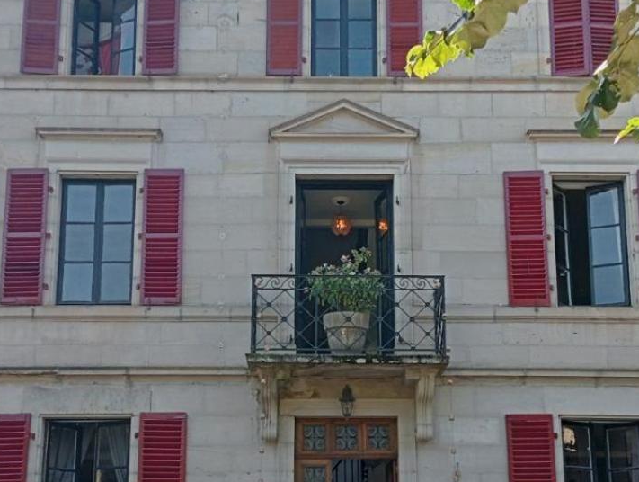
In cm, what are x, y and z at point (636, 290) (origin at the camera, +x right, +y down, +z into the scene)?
(388, 60, 1345)

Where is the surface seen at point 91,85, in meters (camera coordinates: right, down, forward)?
(-2.92, -1.97, 14.32)

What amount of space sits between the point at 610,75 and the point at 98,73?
1168 cm

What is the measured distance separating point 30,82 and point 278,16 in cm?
328

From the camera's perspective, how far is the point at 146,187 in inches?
544

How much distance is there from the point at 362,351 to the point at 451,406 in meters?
1.30

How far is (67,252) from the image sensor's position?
13.8 m

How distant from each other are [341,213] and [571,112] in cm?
336

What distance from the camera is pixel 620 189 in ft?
45.9

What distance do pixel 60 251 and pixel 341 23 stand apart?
15.5ft

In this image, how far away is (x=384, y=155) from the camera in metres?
14.0

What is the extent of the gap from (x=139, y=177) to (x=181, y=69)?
154cm

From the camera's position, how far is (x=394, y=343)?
13.0 meters

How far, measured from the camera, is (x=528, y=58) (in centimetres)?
1442

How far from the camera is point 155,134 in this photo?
1402cm

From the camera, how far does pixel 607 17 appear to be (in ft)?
47.7

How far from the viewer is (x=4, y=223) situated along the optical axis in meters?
13.7

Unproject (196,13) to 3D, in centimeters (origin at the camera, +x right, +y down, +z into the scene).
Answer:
(-160, -296, 1464)
